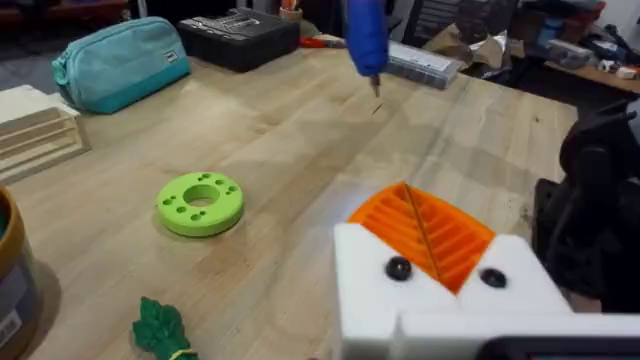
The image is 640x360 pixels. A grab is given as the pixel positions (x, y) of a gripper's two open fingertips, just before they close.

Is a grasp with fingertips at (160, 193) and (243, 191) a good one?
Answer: Yes

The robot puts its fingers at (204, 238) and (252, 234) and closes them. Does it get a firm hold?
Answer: No

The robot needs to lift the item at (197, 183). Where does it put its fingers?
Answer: [[152, 209], [199, 206]]

